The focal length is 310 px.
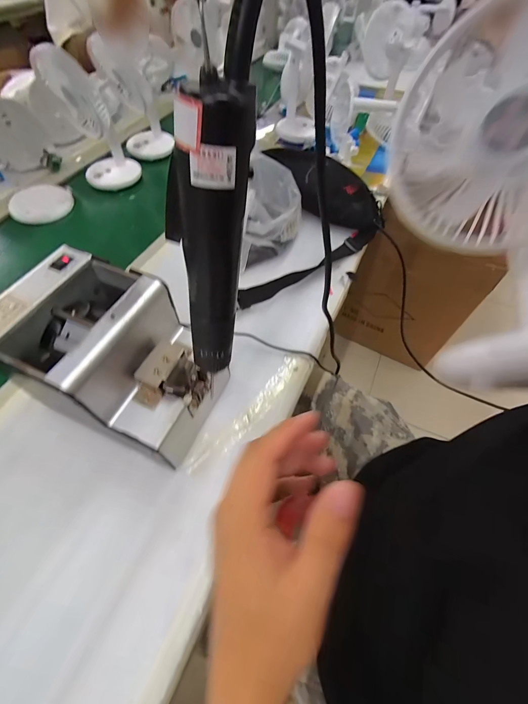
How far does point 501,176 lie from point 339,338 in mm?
1173

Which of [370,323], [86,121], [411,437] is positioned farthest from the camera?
[370,323]

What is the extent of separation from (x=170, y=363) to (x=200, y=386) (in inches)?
1.49

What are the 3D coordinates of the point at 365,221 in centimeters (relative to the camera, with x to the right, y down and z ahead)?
(18.1, -23.3, 54.7)

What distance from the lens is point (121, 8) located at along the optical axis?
1049 mm

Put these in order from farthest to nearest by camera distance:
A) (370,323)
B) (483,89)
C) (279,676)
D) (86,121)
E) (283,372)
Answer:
(370,323) > (86,121) > (283,372) > (483,89) > (279,676)

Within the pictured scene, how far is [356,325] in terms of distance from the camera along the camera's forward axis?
4.143 feet

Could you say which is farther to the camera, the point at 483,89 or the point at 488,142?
the point at 483,89

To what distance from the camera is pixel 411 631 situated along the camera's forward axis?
27.0cm

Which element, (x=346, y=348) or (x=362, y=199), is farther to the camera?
(x=346, y=348)

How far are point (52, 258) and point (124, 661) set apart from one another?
0.36 meters

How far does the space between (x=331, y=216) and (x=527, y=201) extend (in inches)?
15.44

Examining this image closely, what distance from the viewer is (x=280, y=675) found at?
0.474ft

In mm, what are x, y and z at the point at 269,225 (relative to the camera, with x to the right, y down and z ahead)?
(9, -187, 453)

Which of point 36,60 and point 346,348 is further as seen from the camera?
point 346,348

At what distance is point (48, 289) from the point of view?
27.5 cm

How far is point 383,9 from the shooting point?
0.72 metres

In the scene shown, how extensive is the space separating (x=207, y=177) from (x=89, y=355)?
16.4 centimetres

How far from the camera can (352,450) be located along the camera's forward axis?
1.662 ft

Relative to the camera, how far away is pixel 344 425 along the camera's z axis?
52.9 centimetres

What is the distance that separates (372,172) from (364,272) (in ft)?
1.39

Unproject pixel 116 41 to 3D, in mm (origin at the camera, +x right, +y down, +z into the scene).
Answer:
(-545, -1150, 1130)

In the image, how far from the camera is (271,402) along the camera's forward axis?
0.37 meters
